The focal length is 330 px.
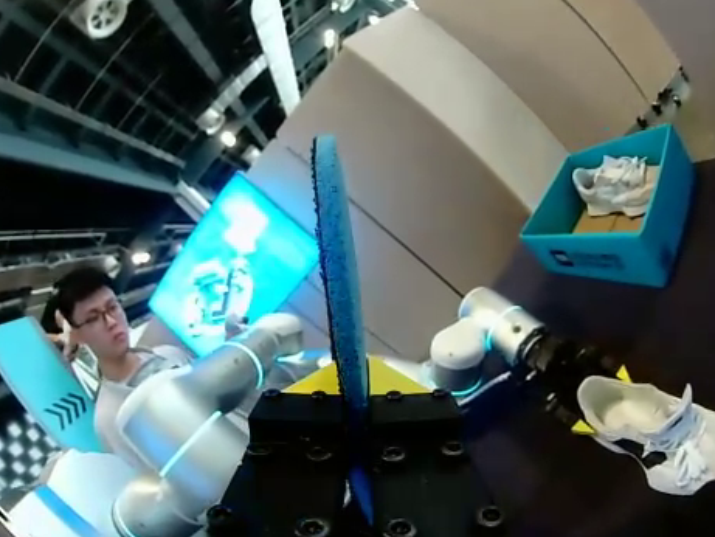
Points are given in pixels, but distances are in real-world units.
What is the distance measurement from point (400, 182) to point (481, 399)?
4.613ft

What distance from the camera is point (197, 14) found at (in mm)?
3767

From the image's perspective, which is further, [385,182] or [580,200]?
[385,182]

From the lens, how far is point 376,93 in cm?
158.8

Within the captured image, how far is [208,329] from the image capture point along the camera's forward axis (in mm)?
1772

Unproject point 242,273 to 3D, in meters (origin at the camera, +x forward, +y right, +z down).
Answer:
(1.702, -0.622, 0.037)

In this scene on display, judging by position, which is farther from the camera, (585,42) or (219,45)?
(219,45)

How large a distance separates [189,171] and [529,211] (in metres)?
7.118

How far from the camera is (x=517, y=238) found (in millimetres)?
1805

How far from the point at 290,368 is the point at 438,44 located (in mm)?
2030

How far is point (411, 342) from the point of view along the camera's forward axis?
7.055 feet

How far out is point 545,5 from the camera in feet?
4.426

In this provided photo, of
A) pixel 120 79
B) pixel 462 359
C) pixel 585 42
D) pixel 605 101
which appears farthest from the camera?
pixel 120 79

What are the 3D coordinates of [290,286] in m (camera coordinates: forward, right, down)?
(1.709, -0.352, 0.097)

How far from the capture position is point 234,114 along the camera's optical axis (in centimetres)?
624.1

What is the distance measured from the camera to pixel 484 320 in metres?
0.586

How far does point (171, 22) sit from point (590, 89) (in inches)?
212.66
